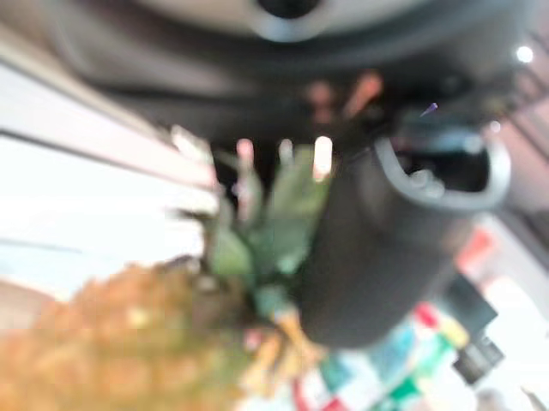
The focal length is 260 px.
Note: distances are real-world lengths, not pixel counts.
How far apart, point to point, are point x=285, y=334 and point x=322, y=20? 93 mm
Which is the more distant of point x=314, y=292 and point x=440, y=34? point x=314, y=292
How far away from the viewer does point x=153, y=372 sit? 68 mm
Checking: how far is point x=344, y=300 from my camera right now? 64 mm
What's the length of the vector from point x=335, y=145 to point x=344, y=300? 39 mm
